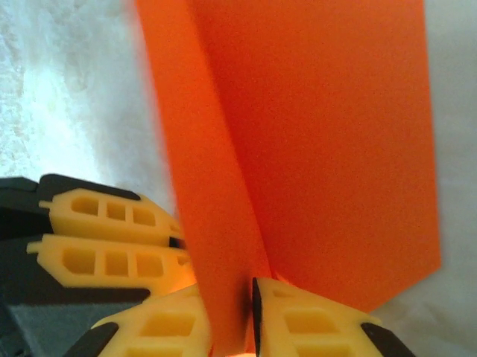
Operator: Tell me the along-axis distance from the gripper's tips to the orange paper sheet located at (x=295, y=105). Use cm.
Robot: approx. 1.7 cm
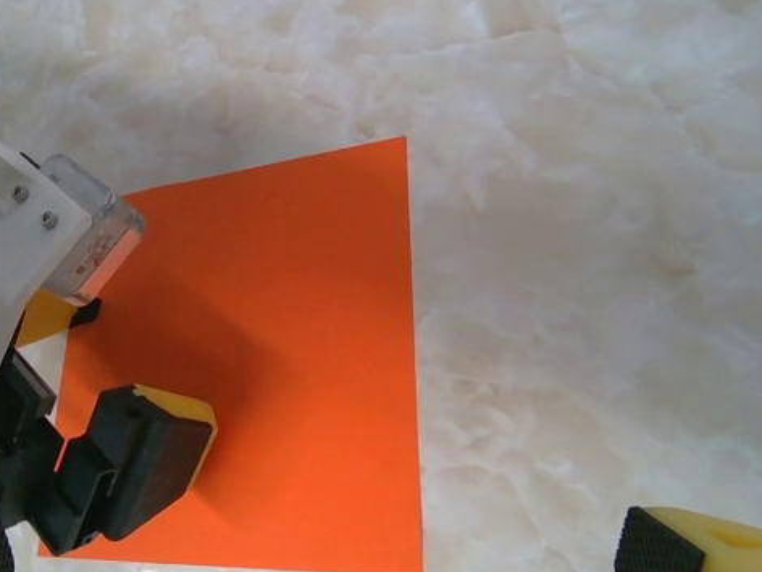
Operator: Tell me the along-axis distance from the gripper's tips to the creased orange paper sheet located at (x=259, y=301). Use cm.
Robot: approx. 21.2 cm
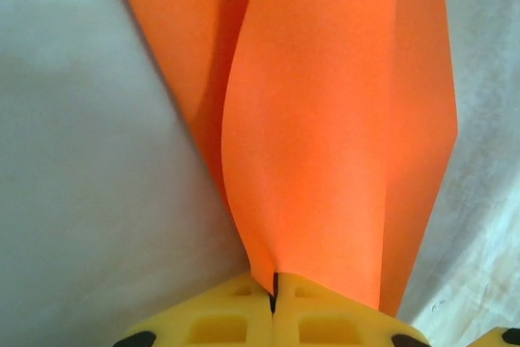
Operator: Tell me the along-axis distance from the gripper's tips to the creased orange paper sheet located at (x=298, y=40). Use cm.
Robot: approx. 1.5 cm
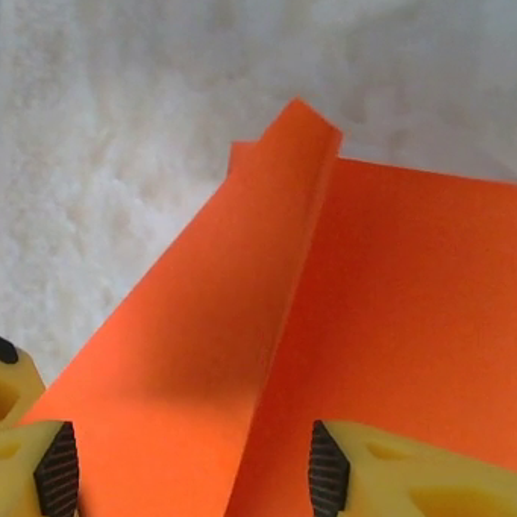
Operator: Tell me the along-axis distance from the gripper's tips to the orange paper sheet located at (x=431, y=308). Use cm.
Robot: approx. 7.2 cm
